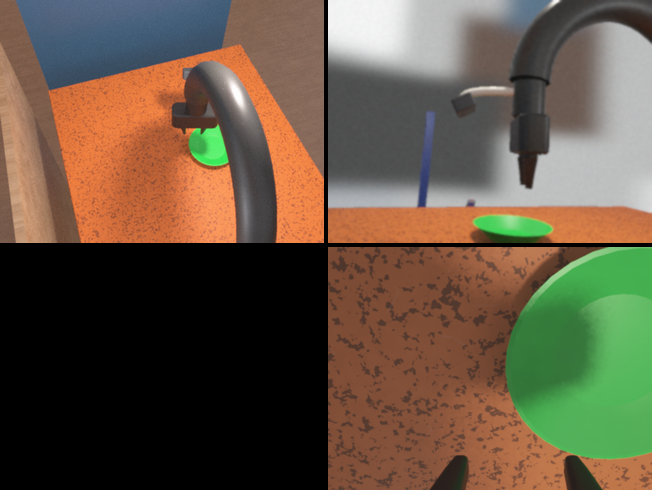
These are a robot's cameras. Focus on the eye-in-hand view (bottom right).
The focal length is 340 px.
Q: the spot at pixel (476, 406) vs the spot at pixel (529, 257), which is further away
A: The spot at pixel (476, 406)
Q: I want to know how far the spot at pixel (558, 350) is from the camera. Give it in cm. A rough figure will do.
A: ~22cm
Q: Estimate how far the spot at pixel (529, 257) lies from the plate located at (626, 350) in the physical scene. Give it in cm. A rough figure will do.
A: ~9cm
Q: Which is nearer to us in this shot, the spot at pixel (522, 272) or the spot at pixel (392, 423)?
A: The spot at pixel (522, 272)
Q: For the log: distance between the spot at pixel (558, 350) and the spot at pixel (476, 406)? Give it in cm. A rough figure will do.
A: ~7cm
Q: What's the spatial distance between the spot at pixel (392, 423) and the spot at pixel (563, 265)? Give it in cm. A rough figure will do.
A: ~17cm
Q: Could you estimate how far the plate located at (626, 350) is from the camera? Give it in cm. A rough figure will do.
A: ~22cm
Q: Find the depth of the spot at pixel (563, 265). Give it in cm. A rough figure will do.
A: ~20cm
